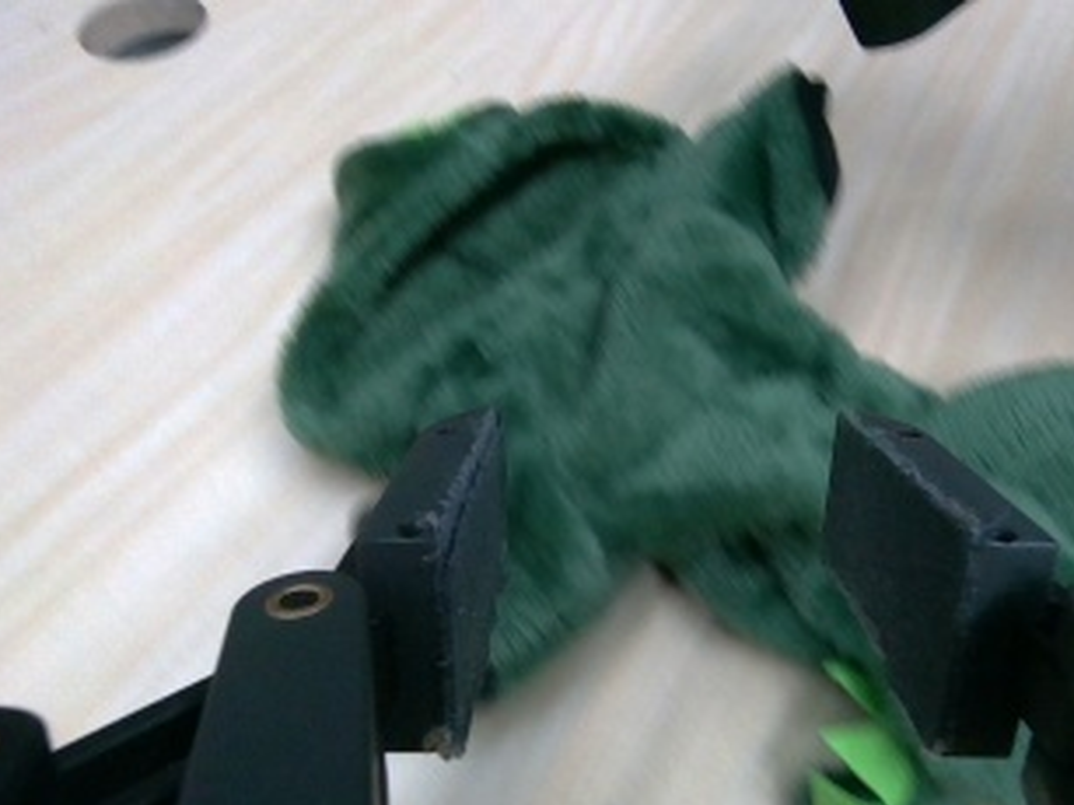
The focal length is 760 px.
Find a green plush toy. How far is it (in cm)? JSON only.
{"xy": [571, 250], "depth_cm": 20.3}
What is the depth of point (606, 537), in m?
0.164
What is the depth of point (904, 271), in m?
0.247
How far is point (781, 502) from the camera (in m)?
0.161
